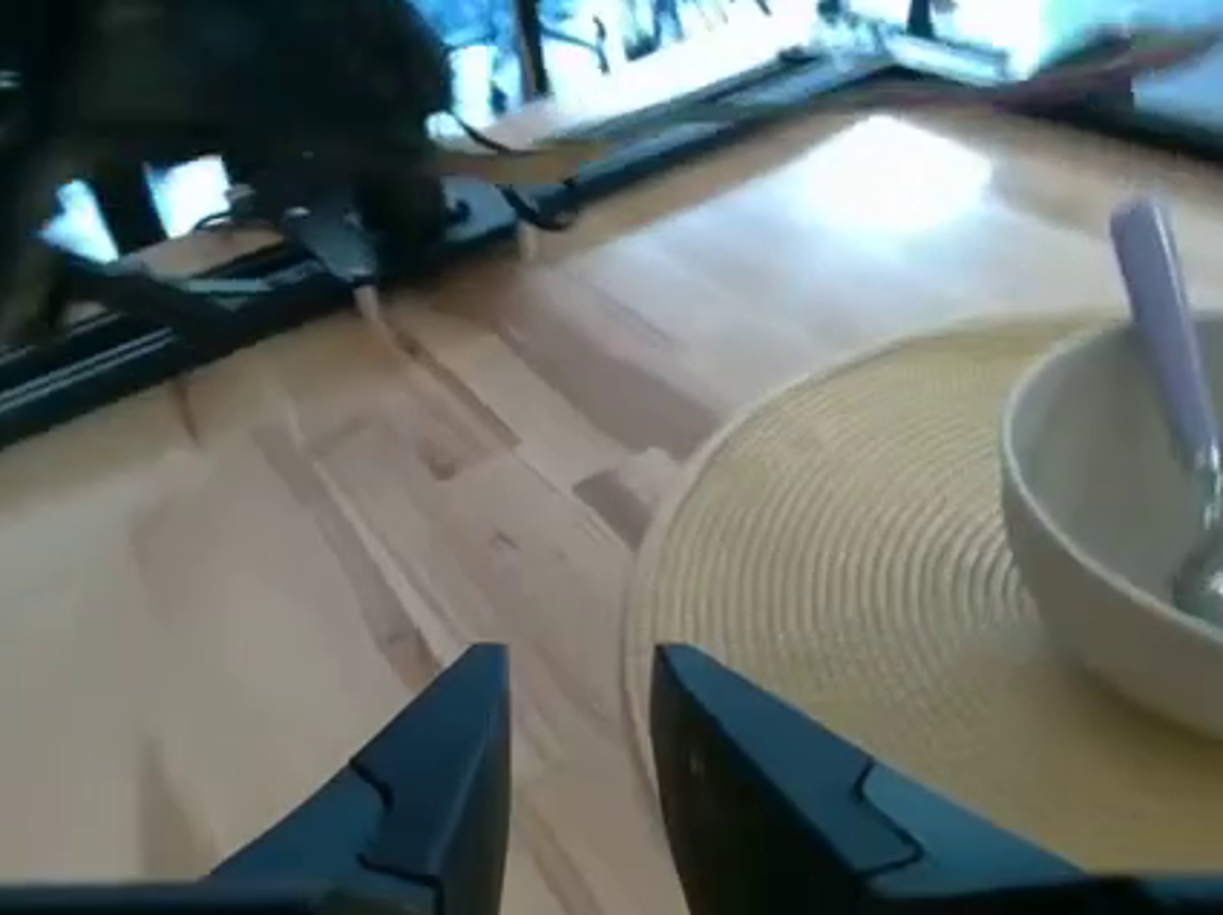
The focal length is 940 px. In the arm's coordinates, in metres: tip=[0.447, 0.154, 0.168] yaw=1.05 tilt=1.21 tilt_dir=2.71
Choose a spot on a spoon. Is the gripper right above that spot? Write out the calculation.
Spoon: pixel (1178, 404)
Where the gripper would land: below the picture
Error right in the picture ≈ 0.176 m
Error up in the picture ≈ 0.170 m
Picture right, in the arm's axes = (cos(yaw), sin(yaw)) = (cos(1.05), sin(1.05)) = (0.498, 0.867)
Picture up, in the arm's axes = (-sin(yaw), cos(yaw)) = (-0.867, 0.498)
Move = error right × picture right + error up × picture up = 0.176 × (0.498, 0.867) + 0.170 × (-0.867, 0.498) = (-0.060, 0.237) m
Target = tip + move = (0.447, 0.154) + (-0.060, 0.237) = (0.387, 0.391) m
Length of the move = √((-0.060)² + 0.237²) = 0.244 m
Lined up (within 0.02 m)? 0.244 ≥ 0.02, so no
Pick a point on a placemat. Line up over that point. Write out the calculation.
Placemat: pixel (864, 634)
Where the gripper would land: below the picture
Error right in the picture ≈ 0.073 m
Error up in the picture ≈ 0.144 m
Picture right, in the arm's axes = (cos(yaw), sin(yaw)) = (cos(1.05), sin(1.05)) = (0.498, 0.867)
Picture up, in the arm's axes = (-sin(yaw), cos(yaw)) = (-0.867, 0.498)
Move = error right × picture right + error up × picture up = 0.073 × (0.498, 0.867) + 0.144 × (-0.867, 0.498) = (-0.088, 0.135) m
Target = tip + move = (0.447, 0.154) + (-0.088, 0.135) = (0.359, 0.289) m
Length of the move = √((-0.088)² + 0.135²) = 0.161 m
Lined up before moving (within 0.02 m)? 0.161 ≥ 0.02, so no
